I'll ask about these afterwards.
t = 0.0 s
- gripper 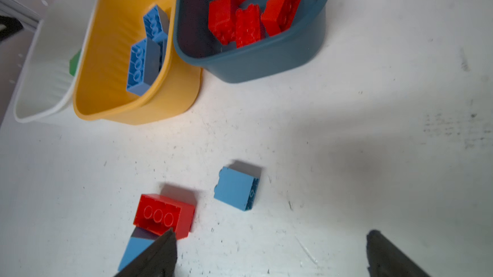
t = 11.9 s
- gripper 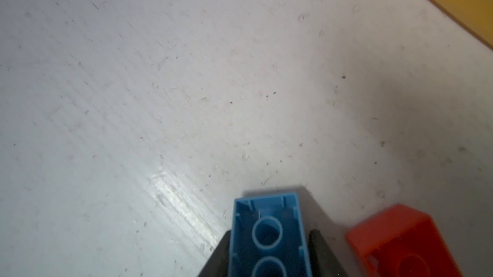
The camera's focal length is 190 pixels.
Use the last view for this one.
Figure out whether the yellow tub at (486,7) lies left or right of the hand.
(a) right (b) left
a
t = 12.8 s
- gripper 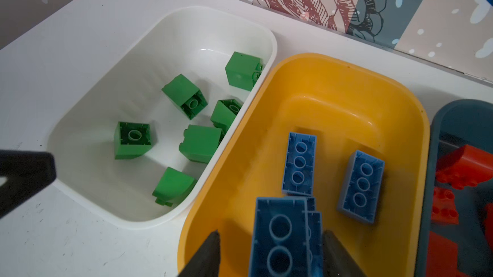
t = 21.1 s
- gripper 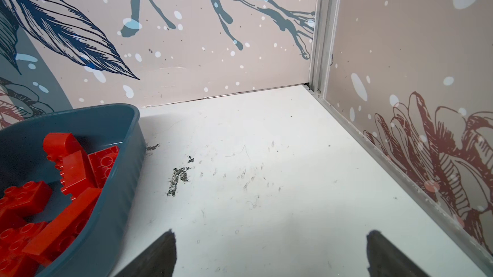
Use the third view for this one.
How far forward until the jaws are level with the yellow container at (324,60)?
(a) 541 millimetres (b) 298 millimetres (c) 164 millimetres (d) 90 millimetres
c
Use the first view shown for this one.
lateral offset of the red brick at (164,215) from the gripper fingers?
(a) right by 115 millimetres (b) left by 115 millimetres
b
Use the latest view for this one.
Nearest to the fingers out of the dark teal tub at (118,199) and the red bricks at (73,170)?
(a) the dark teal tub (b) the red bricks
a
